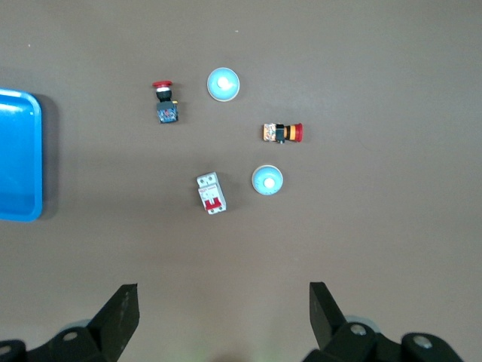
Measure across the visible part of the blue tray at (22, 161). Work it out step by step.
Real span ≈ 26.3 cm
Opposite edges: (21, 91), (21, 221)
Apparent span = 221 - 91 = 130 px
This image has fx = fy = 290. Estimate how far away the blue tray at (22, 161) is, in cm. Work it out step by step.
Distance from the camera = focal length · real span / apparent span = 290 · 26.3 / 130 = 58.7 cm
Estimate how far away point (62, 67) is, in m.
0.573
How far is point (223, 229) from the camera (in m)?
0.642
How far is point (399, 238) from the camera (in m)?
0.650
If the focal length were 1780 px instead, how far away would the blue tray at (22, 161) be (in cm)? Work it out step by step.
Distance from the camera = focal length · real span / apparent span = 1780 · 26.3 / 130 = 360.1 cm
